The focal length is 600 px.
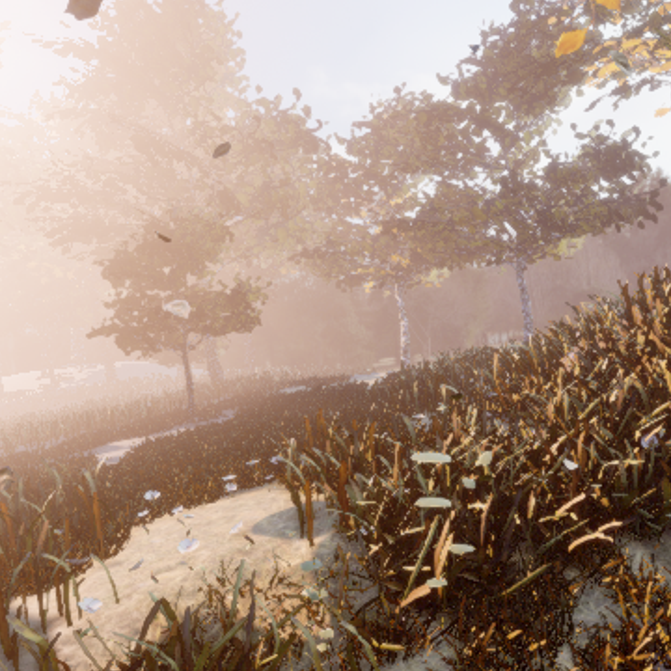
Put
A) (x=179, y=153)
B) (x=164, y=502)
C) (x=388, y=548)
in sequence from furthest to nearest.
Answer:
(x=179, y=153) → (x=164, y=502) → (x=388, y=548)

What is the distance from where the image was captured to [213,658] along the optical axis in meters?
5.78

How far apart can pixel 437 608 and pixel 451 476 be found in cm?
231

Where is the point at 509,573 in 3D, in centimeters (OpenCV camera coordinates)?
(212, 286, 709)

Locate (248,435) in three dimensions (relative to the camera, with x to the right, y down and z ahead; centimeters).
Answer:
(-235, 278, 1697)

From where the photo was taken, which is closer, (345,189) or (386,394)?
(386,394)

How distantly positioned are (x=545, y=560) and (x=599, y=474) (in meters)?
2.02

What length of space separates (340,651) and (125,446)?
59.8 feet

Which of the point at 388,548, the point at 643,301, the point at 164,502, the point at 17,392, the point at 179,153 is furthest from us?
the point at 17,392

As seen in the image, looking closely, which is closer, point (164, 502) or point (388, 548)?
point (388, 548)

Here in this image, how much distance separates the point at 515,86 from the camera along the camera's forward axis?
92.9ft

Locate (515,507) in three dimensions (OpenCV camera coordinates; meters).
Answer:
(2.21, 2.09, 7.13)

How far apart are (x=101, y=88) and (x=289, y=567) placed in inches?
1566

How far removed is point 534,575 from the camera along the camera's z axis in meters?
6.20

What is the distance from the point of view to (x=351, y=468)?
31.8ft

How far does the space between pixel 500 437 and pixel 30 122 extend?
245 ft

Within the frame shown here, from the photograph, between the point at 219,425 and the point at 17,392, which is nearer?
the point at 219,425

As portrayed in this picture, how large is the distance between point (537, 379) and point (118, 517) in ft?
26.1

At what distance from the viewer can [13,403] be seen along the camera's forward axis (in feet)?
217

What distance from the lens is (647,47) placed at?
1004 inches

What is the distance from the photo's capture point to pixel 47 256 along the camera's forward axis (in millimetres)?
62056

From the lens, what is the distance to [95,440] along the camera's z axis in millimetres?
24617

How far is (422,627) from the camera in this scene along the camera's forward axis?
5.98 metres
